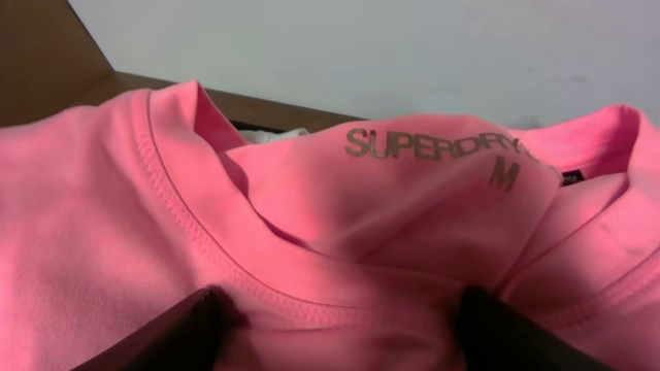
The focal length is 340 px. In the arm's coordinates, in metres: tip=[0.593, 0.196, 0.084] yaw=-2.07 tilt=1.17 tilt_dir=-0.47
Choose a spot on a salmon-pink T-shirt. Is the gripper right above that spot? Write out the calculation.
Salmon-pink T-shirt: at (103, 227)
Spot straight below the gripper: (329, 304)
Gap right in the image ≈ -0.066 m
Gap up in the image ≈ 0.019 m
Image right, in the arm's axes = (cos(yaw), sin(yaw)) = (cos(-2.07), sin(-2.07)) = (-0.479, -0.878)
Image up, in the arm's axes = (-sin(yaw), cos(yaw)) = (0.878, -0.479)
Move = gap right · image right + gap up · image up = -0.066 · (-0.479, -0.878) + 0.019 · (0.878, -0.479) = (0.048, 0.049) m
New position = tip + move = (0.593, 0.196) + (0.048, 0.049) = (0.641, 0.245) m
Length of the move = √(0.048² + 0.049²) = 0.069 m
Lined up (within 0.02 m)? 0.069 ≥ 0.02, so no
